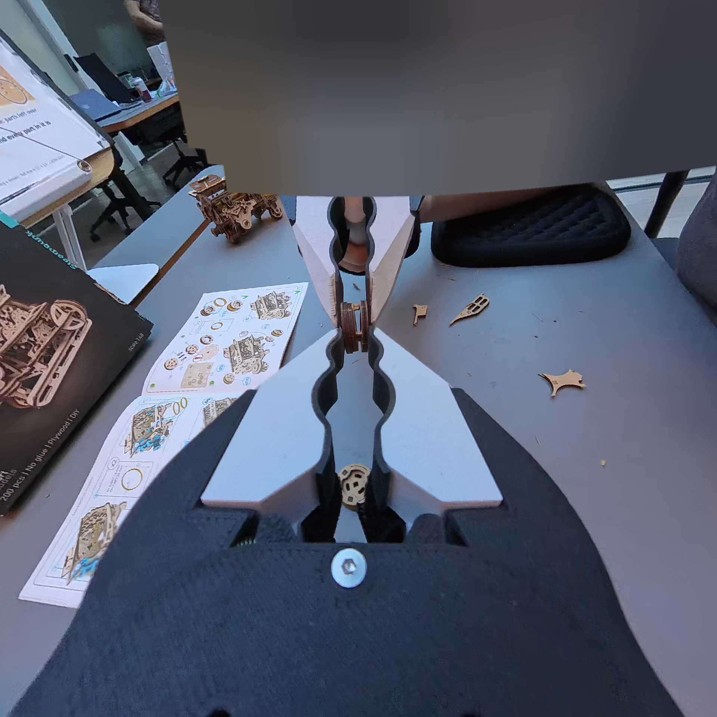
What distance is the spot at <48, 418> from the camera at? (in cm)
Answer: Roughly 26cm from the viewpoint.
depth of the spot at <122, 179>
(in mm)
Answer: Approximately 1975mm.
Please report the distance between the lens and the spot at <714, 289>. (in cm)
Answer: 22cm, roughly.
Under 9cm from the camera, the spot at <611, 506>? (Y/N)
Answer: N
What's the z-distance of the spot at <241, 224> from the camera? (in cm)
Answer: The spot at <241, 224> sits about 44cm away.
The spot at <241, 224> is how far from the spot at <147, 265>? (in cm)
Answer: I'd say 16cm.
